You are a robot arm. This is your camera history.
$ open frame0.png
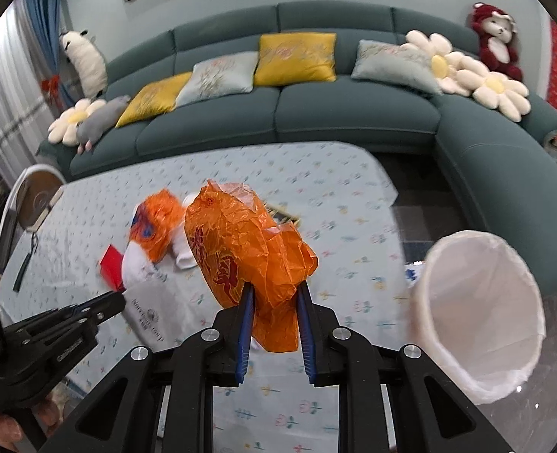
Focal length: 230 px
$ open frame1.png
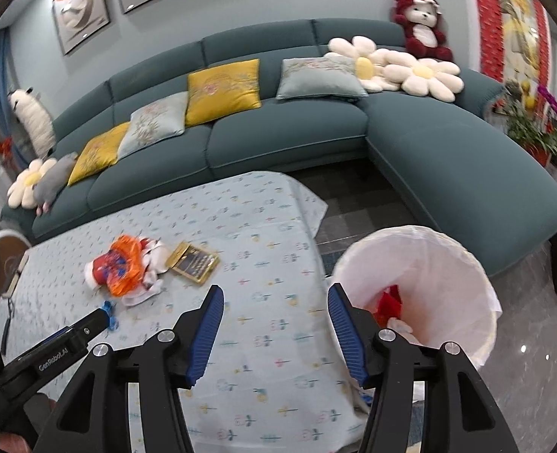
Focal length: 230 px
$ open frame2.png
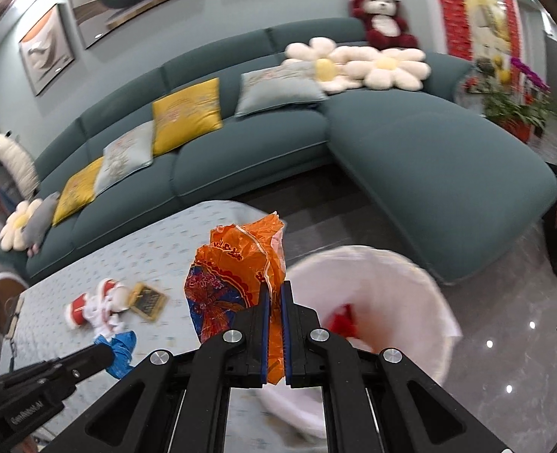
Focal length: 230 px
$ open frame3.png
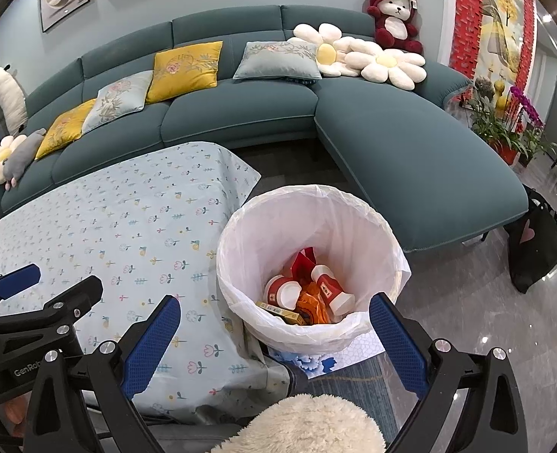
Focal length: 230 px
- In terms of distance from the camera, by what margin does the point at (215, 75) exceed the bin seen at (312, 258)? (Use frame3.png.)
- approx. 539 mm
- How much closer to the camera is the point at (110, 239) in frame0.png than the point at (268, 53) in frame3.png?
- 538 mm
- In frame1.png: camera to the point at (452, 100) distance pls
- approx. 869 mm
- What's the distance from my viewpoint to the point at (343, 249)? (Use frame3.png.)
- approx. 419 mm
